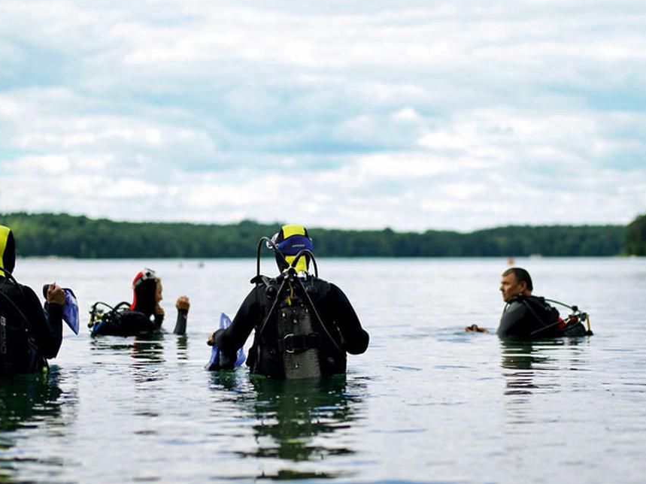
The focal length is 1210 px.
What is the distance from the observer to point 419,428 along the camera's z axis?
11.7m

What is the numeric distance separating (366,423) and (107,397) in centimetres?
366

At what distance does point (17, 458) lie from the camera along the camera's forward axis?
976 centimetres

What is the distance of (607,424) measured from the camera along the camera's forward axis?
1195 centimetres

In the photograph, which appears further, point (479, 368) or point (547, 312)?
point (547, 312)

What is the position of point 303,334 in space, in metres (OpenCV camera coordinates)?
(-0.24, 1.11, 14.58)

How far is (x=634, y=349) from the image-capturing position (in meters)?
22.2

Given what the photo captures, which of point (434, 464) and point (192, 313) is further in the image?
point (192, 313)

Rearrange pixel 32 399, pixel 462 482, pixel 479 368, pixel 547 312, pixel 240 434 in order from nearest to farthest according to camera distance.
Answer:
1. pixel 462 482
2. pixel 240 434
3. pixel 32 399
4. pixel 479 368
5. pixel 547 312

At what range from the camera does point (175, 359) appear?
64.8 feet

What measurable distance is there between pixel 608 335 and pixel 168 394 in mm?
14322

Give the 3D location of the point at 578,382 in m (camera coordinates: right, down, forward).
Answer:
(3.33, 1.84, 15.98)

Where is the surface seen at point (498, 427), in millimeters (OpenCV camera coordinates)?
(1678, 1778, 11743)

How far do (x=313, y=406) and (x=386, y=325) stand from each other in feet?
60.7

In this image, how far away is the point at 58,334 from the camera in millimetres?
15157

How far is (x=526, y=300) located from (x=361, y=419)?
11169mm

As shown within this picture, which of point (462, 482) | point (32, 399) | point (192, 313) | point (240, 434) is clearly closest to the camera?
point (462, 482)

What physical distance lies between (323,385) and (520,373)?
3834mm

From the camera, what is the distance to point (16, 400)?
43.7 ft

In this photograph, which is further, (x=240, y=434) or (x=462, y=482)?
(x=240, y=434)

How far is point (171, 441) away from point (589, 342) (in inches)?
577

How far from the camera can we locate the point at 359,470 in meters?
9.45

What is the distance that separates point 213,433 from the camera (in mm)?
11238
